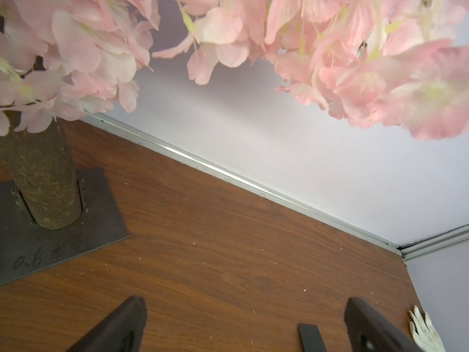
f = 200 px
The gripper needs to line up with the tree trunk near (36, 154); what side-to-side move does that take (mm)? Answer in a sentence. Relative to the jaws, the side-to-side position of the tree trunk near (36, 154) is 190mm left.
Lateral offset direction of the dark square metal plate near (30, 248) relative to the TCP: left or right? Answer in a sentence. The side of the gripper that the dark square metal plate near (30, 248) is on is the left.
From the tips of the fingers, how far forward along the approach axis is the tree trunk near (36, 154) (mm)? Answer in a sentence. The forward distance from the fingertips along the tool axis to the tree trunk near (36, 154) is 113mm.
How far is the dark square metal plate near (30, 248) from where the picture was taken (mm)? Answer in a sentence. The range from the camera to the dark square metal plate near (30, 248) is 269mm.
